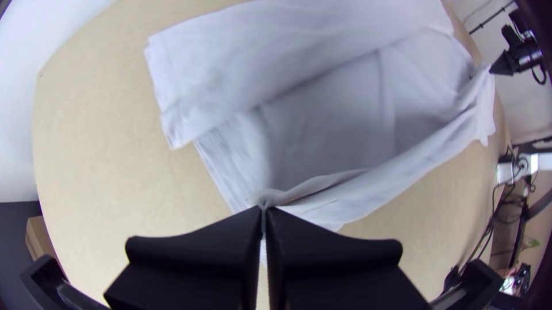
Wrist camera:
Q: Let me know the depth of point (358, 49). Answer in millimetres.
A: about 205 mm
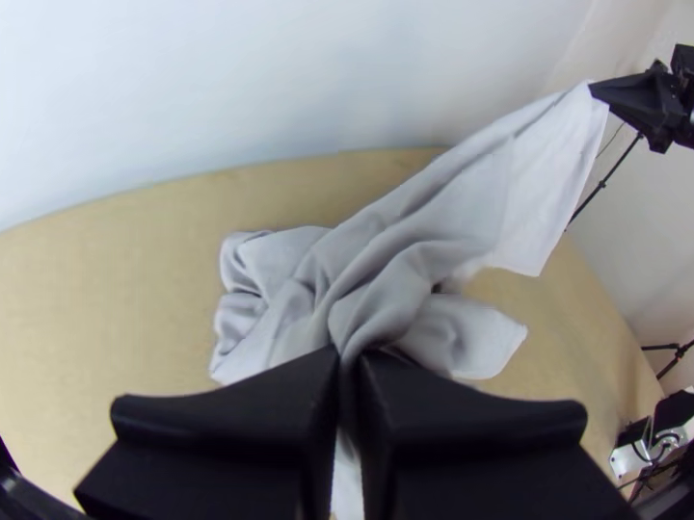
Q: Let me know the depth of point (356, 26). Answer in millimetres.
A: about 377 mm
